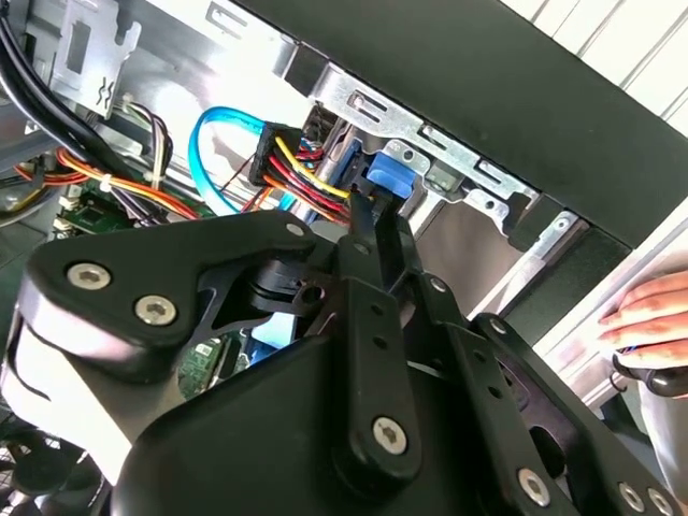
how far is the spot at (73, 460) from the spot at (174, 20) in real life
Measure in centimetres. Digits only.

34.0

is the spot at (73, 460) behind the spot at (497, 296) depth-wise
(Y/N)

Y.

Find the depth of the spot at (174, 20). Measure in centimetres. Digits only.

26.8

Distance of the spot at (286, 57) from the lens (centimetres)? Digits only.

12.5

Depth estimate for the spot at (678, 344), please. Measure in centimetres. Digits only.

32.0

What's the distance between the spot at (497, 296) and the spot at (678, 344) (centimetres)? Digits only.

25.6

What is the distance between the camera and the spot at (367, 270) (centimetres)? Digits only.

11.2

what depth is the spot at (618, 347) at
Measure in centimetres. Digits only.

35.8

